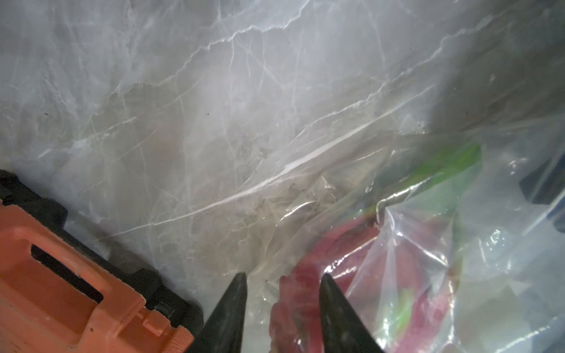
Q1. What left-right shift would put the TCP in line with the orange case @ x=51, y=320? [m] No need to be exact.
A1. Left by 0.20 m.

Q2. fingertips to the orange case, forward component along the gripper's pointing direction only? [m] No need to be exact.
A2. 0.04 m.

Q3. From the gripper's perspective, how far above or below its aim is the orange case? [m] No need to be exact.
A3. Down by 0.09 m.

